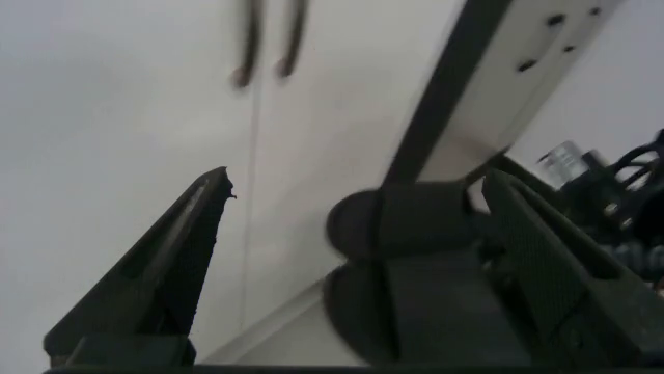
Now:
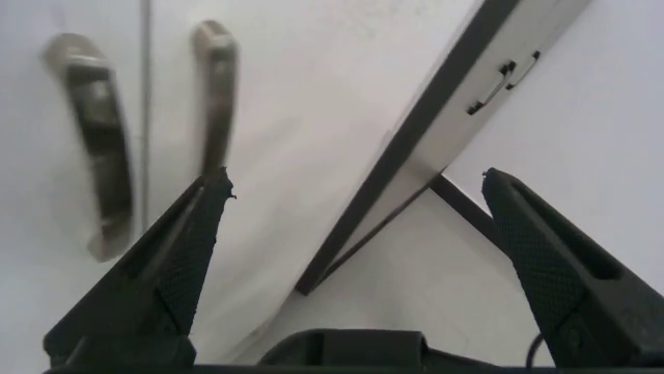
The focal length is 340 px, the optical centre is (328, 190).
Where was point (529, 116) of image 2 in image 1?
[599, 80]
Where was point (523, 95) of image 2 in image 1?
[592, 58]
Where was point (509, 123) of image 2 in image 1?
[578, 90]
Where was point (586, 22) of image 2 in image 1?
out of view
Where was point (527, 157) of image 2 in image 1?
[601, 123]
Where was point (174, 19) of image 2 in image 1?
out of view
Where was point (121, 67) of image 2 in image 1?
out of view
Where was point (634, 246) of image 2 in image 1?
out of view
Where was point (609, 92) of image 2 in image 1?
out of view
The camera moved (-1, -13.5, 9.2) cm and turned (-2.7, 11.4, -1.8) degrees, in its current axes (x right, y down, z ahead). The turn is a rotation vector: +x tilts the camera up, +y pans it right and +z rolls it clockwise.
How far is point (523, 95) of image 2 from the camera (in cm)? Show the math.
Same point in image 1: (592, 58)
Lens distortion: small
With the camera's turn undone = (592, 58) rotated by (2.7, -11.4, 1.8) degrees = (504, 63)
Disparity in y = 63 − 95 = -32 px
Pixels from centre = 63 − 190 = -127 px
Depth = (focal length × move down − pixels from centre × move ahead) / disparity = (340 × (-13.5) − (-127) × 9.2) / (-32) = (-4590 − (-1168.4)) / (-32) = -3421.6 / (-32) = 106.9 cm
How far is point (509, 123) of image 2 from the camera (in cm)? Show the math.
Same point in image 1: (578, 90)
Lens distortion: small
With the camera's turn undone = (578, 90) rotated by (2.7, -11.4, 1.8) degrees = (491, 91)
Disparity in y = 91 − 123 = -32 px
Pixels from centre = 91 − 190 = -99 px
Depth = (focal length × move down − pixels from centre × move ahead) / disparity = (340 × (-13.5) − (-99) × 9.2) / (-32) = (-4590 − (-910.8)) / (-32) = -3679.2 / (-32) = 115.0 cm
